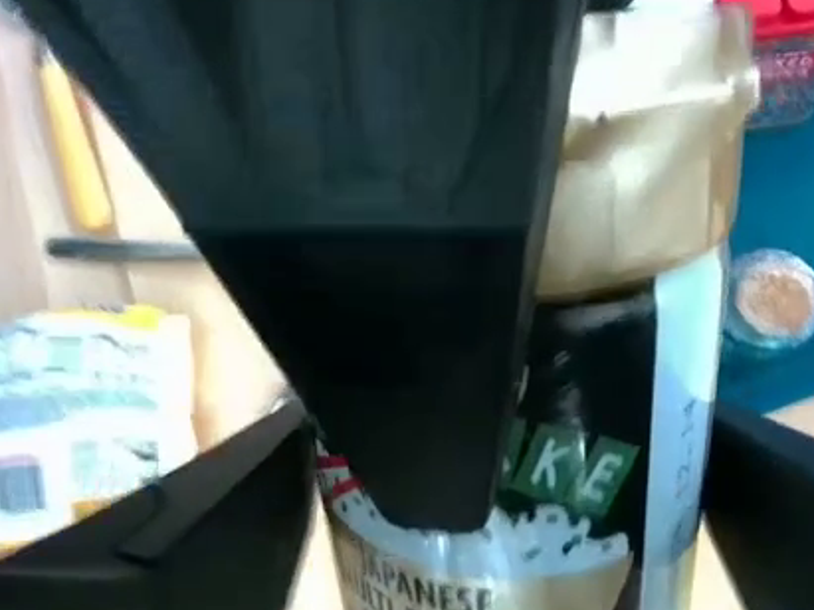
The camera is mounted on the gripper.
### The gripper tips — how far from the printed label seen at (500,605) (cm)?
3.4

